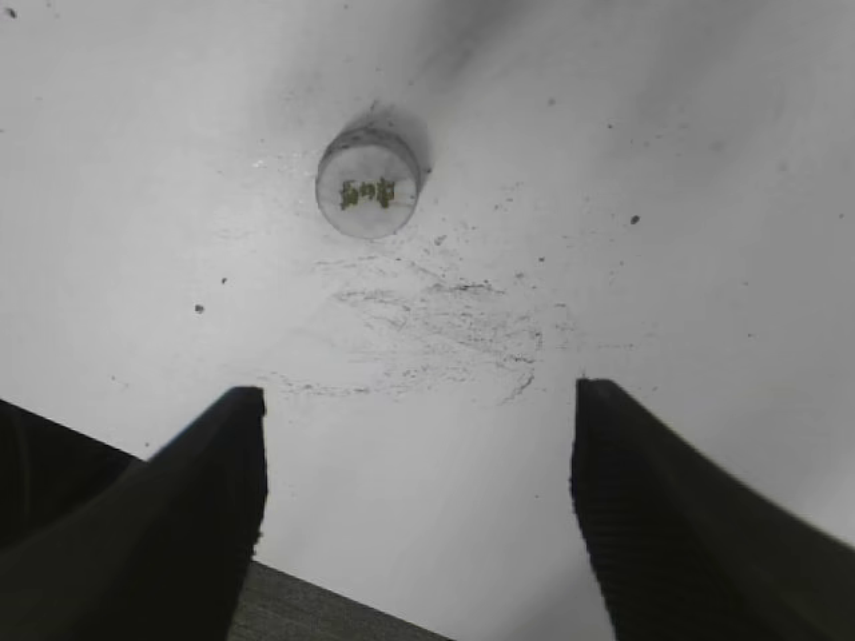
In this image, the cap at column 368, row 186 sits on the gripper's left.
To aim directly at the cap at column 368, row 186, the end effector must shift, in its own camera frame, up.
Only counting the approach direction, the cap at column 368, row 186 is forward of the fingertip plane by 0.079 m.
